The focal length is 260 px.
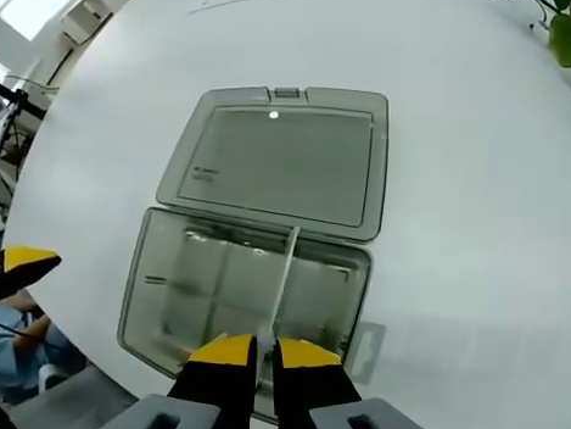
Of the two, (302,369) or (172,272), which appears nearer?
(302,369)

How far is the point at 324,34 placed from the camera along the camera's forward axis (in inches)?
9.53

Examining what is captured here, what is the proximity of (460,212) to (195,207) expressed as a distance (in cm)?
19.9

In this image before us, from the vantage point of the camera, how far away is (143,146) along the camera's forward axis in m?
0.257

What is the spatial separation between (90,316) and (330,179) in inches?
11.43

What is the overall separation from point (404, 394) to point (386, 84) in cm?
25.7

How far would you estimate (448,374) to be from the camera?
133mm

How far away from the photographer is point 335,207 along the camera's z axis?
161mm

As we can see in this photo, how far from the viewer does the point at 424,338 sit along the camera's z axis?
5.79 inches

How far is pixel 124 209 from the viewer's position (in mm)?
239

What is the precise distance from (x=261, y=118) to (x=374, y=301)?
0.162 metres

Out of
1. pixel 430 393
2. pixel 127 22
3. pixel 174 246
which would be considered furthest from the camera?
pixel 127 22

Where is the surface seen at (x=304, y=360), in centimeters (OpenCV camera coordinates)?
(0.8, 5.5, 8.7)

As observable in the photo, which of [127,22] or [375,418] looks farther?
[127,22]

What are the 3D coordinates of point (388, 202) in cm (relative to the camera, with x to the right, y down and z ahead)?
(7.7, -0.9, 18.0)

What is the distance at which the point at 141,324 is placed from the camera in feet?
0.554

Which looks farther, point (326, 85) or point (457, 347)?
point (326, 85)

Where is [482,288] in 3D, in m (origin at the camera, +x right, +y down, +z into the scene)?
(0.148, 0.052, 0.144)

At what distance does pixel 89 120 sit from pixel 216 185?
338 mm

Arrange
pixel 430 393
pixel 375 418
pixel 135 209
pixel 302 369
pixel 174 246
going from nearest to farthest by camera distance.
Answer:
pixel 375 418 → pixel 302 369 → pixel 430 393 → pixel 174 246 → pixel 135 209

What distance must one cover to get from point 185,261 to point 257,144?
0.112m

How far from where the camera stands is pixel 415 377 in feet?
0.458

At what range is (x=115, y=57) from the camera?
37.1 cm
